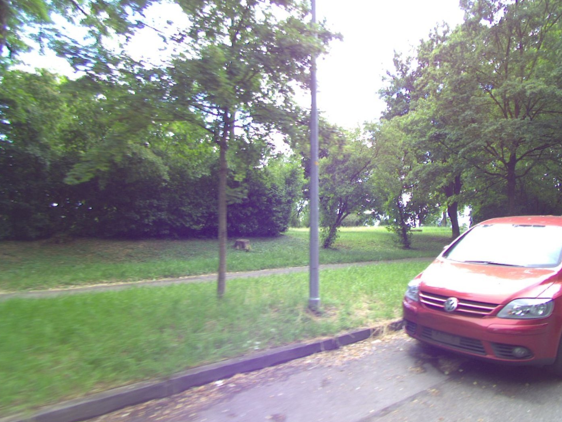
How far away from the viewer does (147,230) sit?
15136 millimetres

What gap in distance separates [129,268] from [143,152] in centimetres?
330

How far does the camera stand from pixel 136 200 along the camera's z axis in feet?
45.7

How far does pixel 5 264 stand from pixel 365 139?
13.5m

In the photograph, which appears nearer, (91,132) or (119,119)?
(119,119)

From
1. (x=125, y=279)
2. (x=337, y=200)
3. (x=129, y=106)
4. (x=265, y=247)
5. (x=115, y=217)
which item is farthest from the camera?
(x=337, y=200)

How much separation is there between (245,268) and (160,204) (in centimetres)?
444

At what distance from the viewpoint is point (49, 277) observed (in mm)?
9523

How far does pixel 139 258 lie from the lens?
41.5 feet

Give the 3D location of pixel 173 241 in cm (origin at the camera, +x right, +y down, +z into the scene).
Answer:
(-388, 106, 1474)

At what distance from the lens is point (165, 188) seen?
1486 cm

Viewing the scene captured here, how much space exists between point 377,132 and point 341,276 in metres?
9.09

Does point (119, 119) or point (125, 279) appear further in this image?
point (125, 279)

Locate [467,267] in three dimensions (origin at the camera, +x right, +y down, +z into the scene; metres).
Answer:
(2.11, 0.61, 4.37)

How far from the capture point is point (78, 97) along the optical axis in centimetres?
456

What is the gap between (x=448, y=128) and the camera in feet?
33.6

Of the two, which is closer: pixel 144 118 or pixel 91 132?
pixel 144 118

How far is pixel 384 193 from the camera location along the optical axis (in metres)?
19.4

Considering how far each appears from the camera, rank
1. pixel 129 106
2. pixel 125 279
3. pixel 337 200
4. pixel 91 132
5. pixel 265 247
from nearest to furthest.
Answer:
pixel 129 106 < pixel 125 279 < pixel 91 132 < pixel 265 247 < pixel 337 200

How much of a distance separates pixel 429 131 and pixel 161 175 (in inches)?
335

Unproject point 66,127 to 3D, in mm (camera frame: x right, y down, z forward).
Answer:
(-6383, -2389, 12344)

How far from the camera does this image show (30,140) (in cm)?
1230

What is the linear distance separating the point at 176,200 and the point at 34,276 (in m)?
5.84
